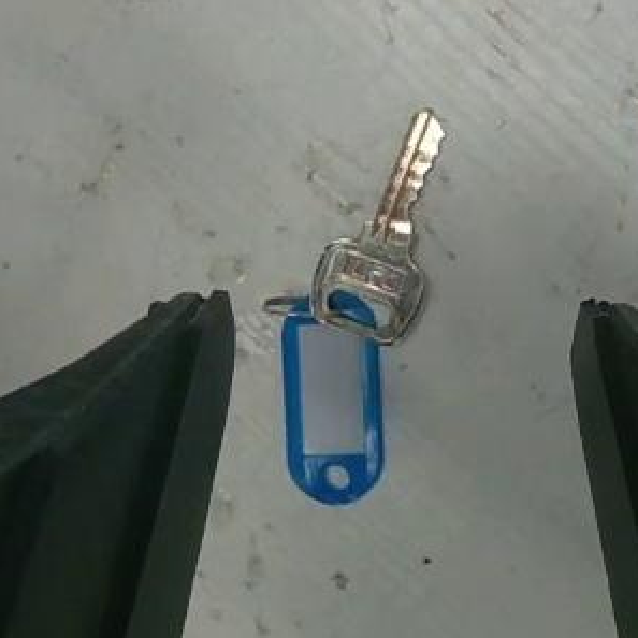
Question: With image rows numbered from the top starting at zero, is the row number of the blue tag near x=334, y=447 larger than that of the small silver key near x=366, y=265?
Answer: yes

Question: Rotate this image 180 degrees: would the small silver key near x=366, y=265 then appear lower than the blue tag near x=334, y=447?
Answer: yes

